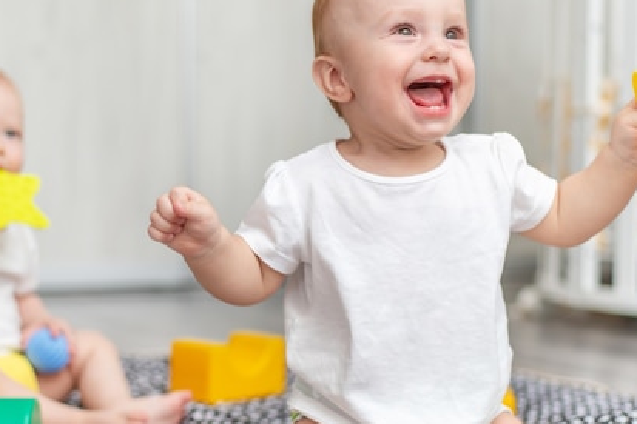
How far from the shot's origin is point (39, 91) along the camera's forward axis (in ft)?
8.77

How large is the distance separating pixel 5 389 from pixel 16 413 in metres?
0.15

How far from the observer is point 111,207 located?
110 inches

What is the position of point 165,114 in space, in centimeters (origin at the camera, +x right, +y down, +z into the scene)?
(-38, -24, 283)

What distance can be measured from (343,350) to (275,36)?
1.98 metres

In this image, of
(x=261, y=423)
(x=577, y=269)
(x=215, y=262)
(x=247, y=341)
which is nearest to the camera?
(x=215, y=262)

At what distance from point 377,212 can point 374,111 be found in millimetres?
84

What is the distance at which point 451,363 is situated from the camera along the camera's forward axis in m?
0.98

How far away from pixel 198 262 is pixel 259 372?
59 centimetres

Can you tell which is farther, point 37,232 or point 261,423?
point 37,232

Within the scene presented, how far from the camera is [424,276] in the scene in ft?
3.19

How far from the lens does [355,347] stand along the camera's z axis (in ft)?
3.17

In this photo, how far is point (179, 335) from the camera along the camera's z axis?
7.10 feet

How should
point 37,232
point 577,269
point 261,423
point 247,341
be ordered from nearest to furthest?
point 261,423 → point 247,341 → point 577,269 → point 37,232

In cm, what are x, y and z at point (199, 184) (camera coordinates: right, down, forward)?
(-30, -7, 285)

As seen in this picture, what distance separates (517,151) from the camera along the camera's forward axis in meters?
1.03

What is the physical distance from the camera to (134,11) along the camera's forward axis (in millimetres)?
2760

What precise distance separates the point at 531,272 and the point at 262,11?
108 centimetres

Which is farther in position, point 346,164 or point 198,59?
point 198,59

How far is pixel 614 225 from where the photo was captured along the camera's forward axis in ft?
7.45

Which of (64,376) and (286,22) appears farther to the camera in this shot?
(286,22)

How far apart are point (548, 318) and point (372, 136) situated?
1593 mm

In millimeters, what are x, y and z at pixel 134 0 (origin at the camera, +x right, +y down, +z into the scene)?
(-443, -510, 2760)
